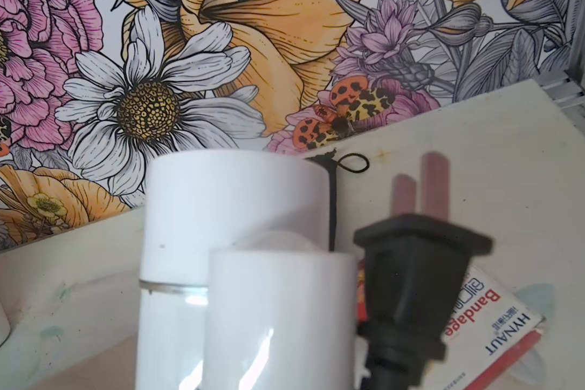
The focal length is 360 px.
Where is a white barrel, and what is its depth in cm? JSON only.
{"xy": [276, 387], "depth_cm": 6.8}
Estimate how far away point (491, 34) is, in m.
0.466
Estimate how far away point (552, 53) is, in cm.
48.2
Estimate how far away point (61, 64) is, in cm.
47.7
